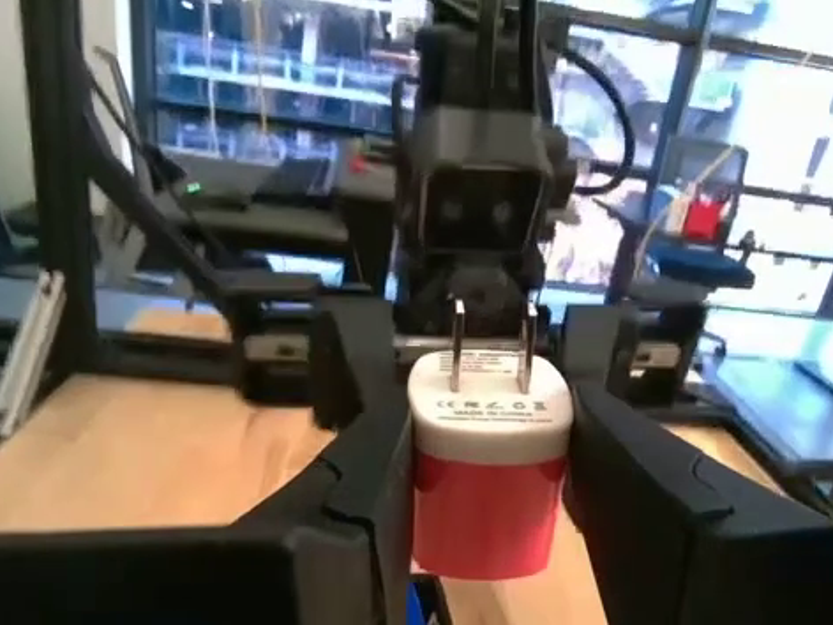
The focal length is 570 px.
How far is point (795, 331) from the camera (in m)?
3.680
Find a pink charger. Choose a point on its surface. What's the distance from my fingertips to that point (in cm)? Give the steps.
Where the fingertips would meet: at (501, 404), depth ≈ 10.9 cm
Pink charger: at (491, 396), depth ≈ 10.1 cm
Ahead = object depth - fingertip depth = 10.1 - 10.9 = -0.8 cm
Right of the fingertips ≈ -0.2 cm
Down from the fingertips ≈ -0.3 cm
Total distance = √(ahead² + right² + down²) = √((-0.8)² + (-0.2)² + (-0.3)²) = 0.9 cm
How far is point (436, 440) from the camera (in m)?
0.093
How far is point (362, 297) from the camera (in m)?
0.195
